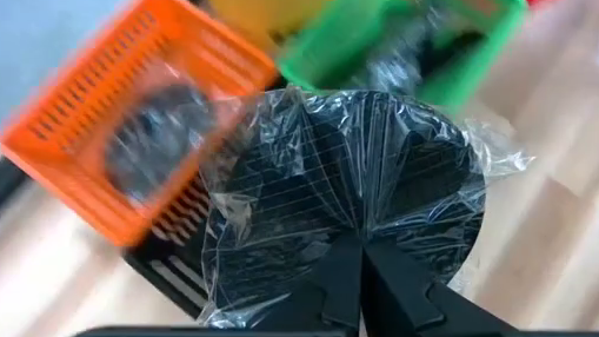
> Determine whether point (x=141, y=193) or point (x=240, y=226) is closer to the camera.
point (x=240, y=226)
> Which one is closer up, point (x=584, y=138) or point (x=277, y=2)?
point (x=277, y=2)
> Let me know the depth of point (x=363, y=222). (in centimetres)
10.6 cm
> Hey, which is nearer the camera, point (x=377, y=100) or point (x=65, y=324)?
point (x=377, y=100)
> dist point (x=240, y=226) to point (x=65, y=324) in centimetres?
23.9 cm
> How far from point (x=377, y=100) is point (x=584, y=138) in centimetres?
27.7 cm
